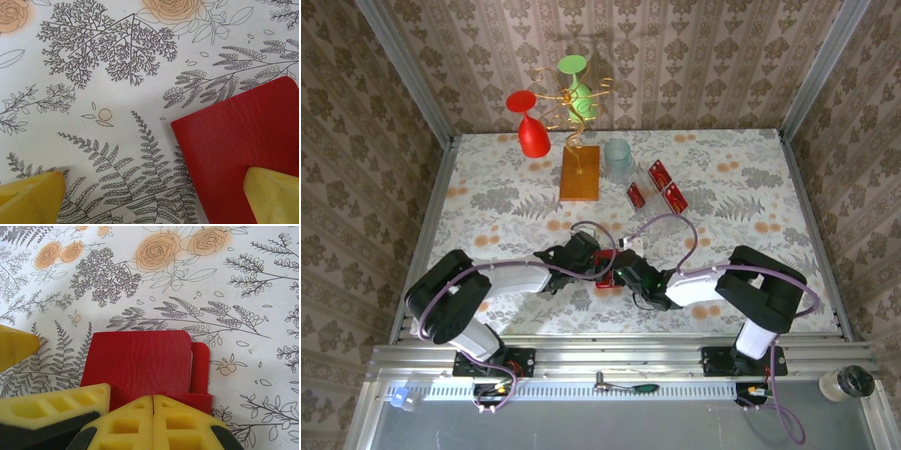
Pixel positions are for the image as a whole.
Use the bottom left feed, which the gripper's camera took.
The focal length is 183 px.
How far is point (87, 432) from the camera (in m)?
0.062
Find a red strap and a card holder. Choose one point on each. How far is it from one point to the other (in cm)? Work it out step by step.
Red strap: pixel (201, 366), depth ~ 9.6 cm
Card holder: pixel (140, 359), depth ~ 10.3 cm
Offset in the image plane ~ 3.2 cm
Depth offset = 10.3 - 9.6 = 0.7 cm
Total distance = sqrt(offset in the image plane**2 + depth offset**2) = sqrt(3.2**2 + 0.7**2) = 3.3 cm
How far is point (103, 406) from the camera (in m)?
0.085
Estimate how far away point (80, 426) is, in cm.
6.9
